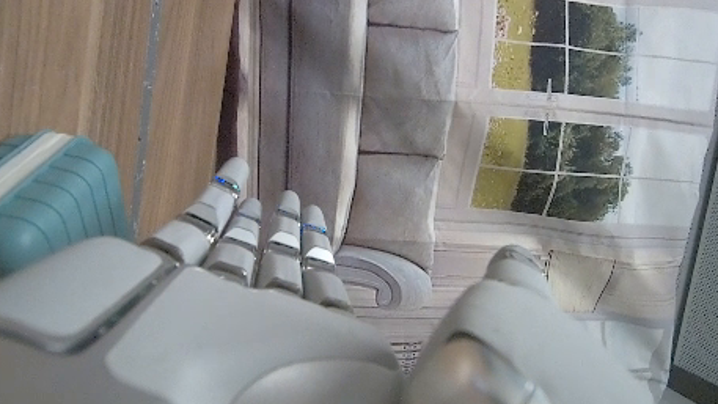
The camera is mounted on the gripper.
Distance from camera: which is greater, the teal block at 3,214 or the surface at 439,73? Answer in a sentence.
From the camera's viewpoint, the farther of the teal block at 3,214 and the surface at 439,73 is the surface at 439,73.
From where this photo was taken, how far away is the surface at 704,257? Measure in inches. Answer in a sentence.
From the viewpoint of this photo, the surface at 704,257 is 47.4 in away.
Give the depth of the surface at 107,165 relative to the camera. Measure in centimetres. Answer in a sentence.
The distance between the lens and the surface at 107,165 is 16.4 cm.
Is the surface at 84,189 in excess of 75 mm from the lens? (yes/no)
Yes.
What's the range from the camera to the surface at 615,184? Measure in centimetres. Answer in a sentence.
The z-distance from the camera to the surface at 615,184 is 62.5 cm.
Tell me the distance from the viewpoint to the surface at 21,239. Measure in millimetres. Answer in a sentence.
The distance between the lens and the surface at 21,239 is 122 mm.
